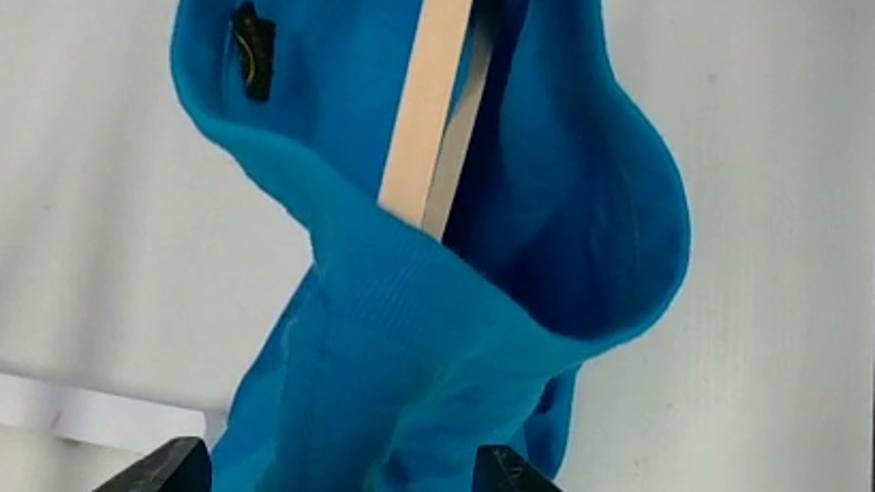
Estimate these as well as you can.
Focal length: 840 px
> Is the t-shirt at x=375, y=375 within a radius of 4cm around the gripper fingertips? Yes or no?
yes
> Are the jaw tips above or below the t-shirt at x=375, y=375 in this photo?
below
